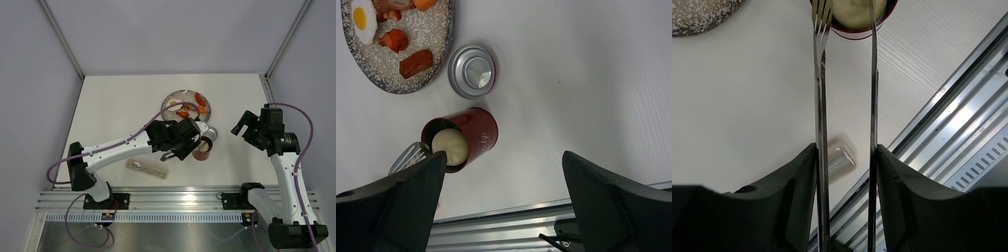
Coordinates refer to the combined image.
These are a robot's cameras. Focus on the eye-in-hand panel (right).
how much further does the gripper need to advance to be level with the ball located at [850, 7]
Approximately 12.6 cm
